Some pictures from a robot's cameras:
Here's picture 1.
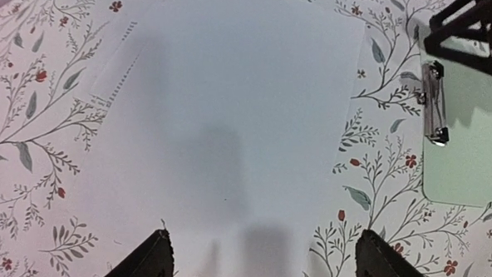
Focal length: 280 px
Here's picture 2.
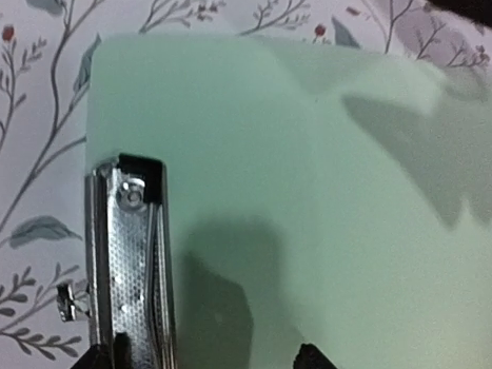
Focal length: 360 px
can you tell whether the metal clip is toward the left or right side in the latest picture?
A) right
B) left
B)
